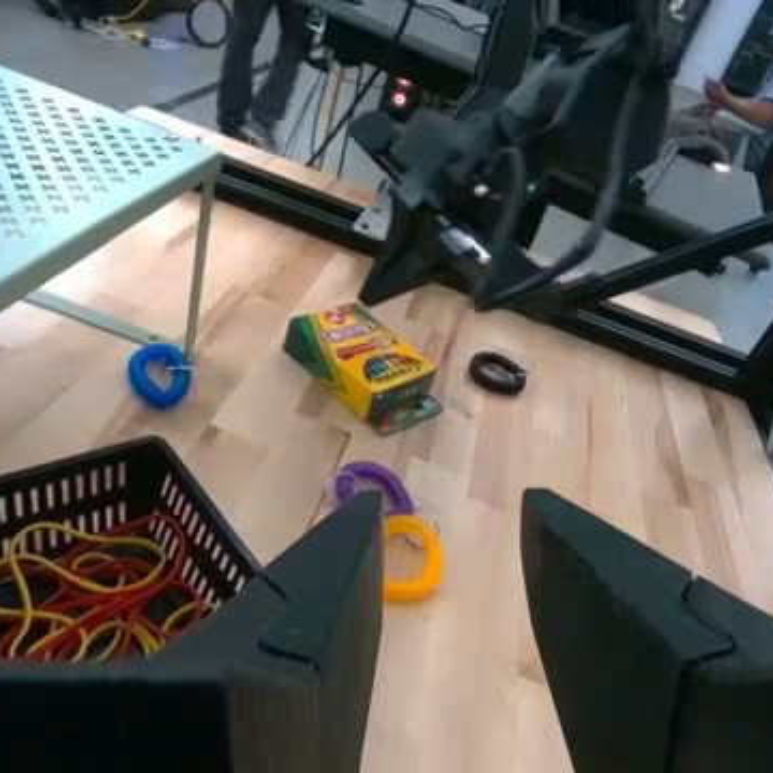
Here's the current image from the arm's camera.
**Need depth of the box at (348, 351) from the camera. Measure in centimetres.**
50.6 cm

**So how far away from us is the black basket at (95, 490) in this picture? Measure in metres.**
0.340 m

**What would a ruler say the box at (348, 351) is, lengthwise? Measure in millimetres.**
120 mm

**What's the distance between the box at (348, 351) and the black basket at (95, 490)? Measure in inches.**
8.5 in

